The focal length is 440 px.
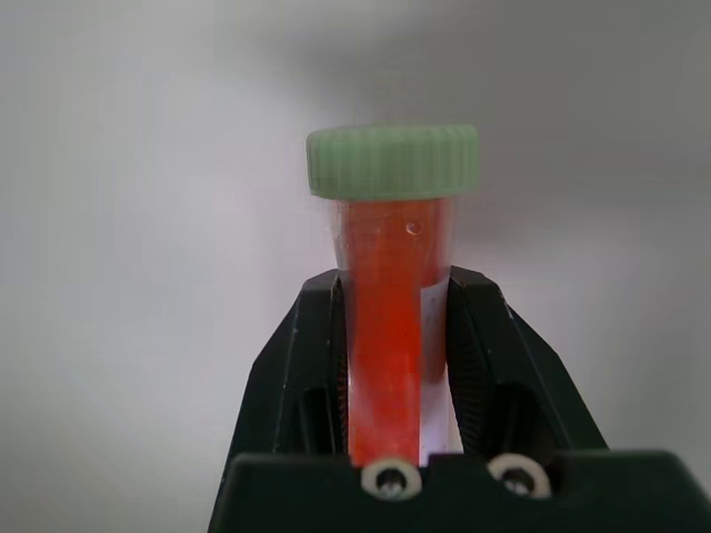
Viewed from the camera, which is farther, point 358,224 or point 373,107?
point 373,107

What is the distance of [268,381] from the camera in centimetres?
6.6

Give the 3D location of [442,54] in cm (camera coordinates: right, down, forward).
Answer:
(2.1, -4.9, 10.2)

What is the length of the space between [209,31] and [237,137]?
0.027 m

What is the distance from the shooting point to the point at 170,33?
0.112 m

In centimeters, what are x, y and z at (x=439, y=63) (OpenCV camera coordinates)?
(2.1, -4.7, 10.2)

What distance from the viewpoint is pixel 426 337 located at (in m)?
0.088

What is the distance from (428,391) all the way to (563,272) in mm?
42

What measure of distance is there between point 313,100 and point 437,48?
1.25 inches

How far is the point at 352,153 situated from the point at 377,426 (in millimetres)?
57

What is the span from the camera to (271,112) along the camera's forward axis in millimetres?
113

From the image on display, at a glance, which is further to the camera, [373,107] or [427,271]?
[373,107]

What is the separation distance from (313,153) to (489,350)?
4.6 cm

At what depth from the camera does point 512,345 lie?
0.227ft

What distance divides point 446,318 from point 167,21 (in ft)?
0.329

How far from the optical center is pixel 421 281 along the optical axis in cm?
8.4

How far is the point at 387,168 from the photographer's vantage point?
2.92 inches

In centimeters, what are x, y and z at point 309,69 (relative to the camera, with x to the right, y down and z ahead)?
(-1.0, -4.9, 10.9)

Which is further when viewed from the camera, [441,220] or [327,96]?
[327,96]

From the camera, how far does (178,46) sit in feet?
0.368

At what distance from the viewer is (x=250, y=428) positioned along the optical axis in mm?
61
